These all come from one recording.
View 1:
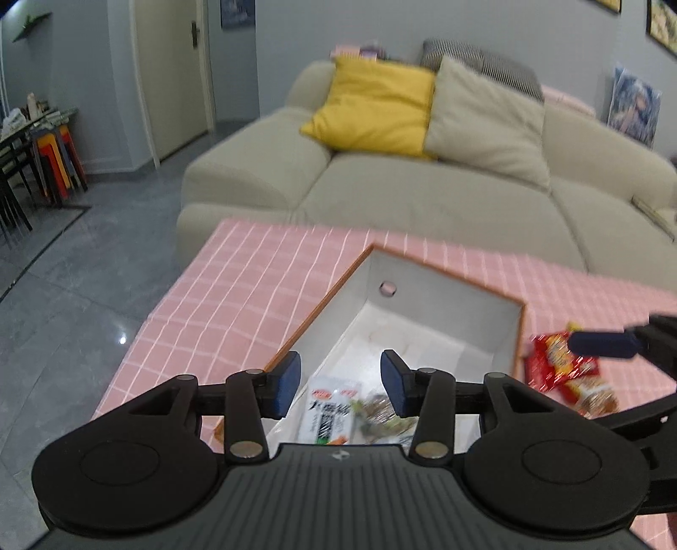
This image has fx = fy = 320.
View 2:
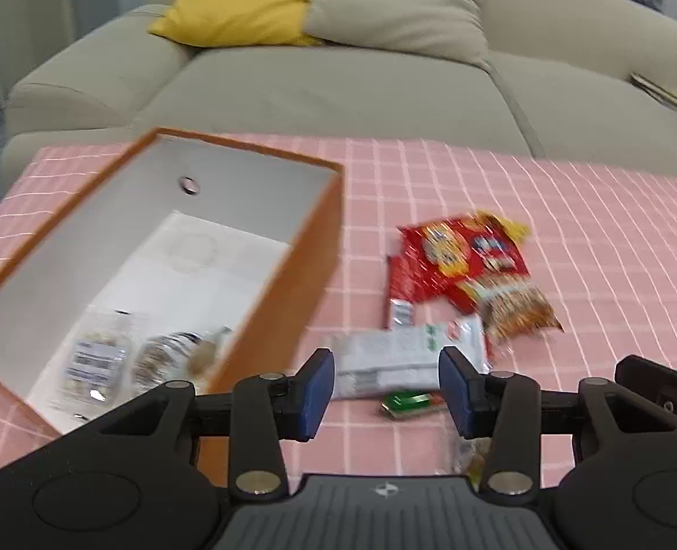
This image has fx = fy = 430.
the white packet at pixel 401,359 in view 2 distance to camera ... 33 cm
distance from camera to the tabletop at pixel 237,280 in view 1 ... 51 cm
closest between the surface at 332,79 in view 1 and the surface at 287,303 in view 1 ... The surface at 287,303 in view 1
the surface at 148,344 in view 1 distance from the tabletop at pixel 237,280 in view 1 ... 18 cm
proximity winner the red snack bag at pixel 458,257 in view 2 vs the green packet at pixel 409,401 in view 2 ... The green packet
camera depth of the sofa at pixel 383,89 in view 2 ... 74 cm
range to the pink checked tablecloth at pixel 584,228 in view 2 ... 51 cm
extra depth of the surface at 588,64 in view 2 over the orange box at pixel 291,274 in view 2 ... 76 cm
